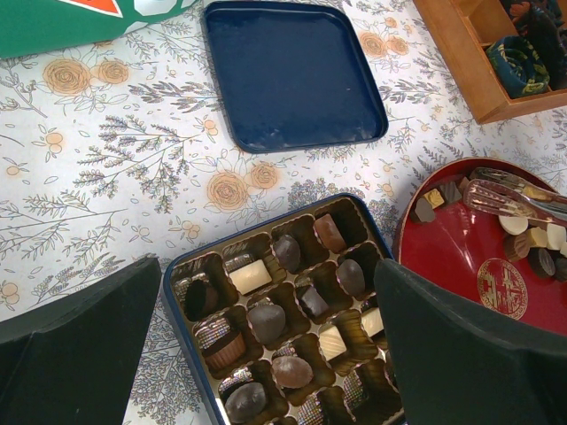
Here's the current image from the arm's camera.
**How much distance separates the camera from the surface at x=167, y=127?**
Depth: 14.2 inches.

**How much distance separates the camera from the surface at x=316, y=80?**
Depth: 17.3 inches.

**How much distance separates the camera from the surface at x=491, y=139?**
Depth: 20.0 inches.

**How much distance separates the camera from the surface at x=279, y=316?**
Depth: 12.2 inches.

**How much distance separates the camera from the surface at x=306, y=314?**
Depth: 11.8 inches.

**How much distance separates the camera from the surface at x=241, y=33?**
Depth: 16.8 inches.

